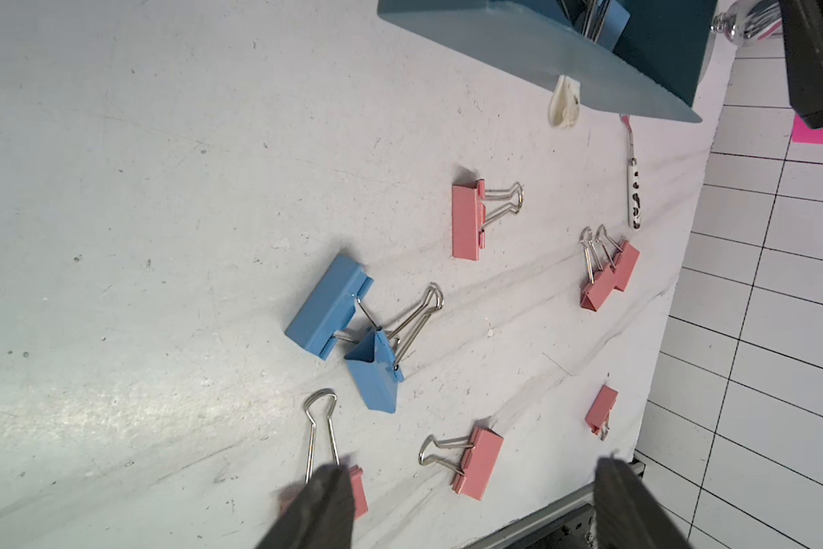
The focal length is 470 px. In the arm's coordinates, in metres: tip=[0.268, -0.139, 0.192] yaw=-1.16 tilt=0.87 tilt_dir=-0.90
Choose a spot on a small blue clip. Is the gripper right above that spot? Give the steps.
Small blue clip: at (323, 315)
Spot straight below the gripper: (162, 265)
Gap right in the image ≈ 0.067 m
Gap up in the image ≈ -0.043 m
Image right, in the arm's axes = (cos(yaw), sin(yaw)) = (cos(-1.16), sin(-1.16)) = (0.399, -0.917)
Image up, in the arm's axes = (-sin(yaw), cos(yaw)) = (0.917, 0.399)
Move = gap right × image right + gap up × image up = 0.067 × (0.399, -0.917) + (-0.043) × (0.917, 0.399) = (-0.013, -0.079) m
Goal = tip + move = (0.268, -0.139) + (-0.013, -0.079) = (0.255, -0.218) m
Distance to move = √((-0.013)² + (-0.079)²) = 0.080 m
Lined up (within 0.02 m)? 0.080 ≥ 0.02, so no
